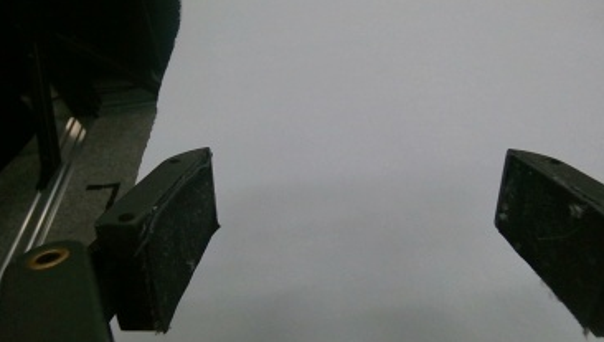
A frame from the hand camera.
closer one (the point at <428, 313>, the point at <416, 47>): The point at <428, 313>
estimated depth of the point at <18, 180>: 1083mm
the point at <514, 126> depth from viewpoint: 210mm
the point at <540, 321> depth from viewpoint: 140mm
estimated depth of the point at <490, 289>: 150mm
